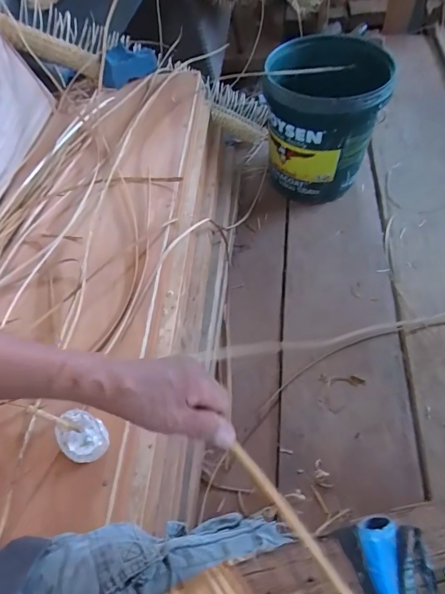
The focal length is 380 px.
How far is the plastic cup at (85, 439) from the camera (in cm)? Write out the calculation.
Edges: (80, 409), (80, 464)
Actual size ≈ 6.5 cm
Apparent size = 464 - 409 = 55 px
Distance from the camera = focal length · actual size / apparent size = 380 · 6.5 / 55 = 44.9 cm
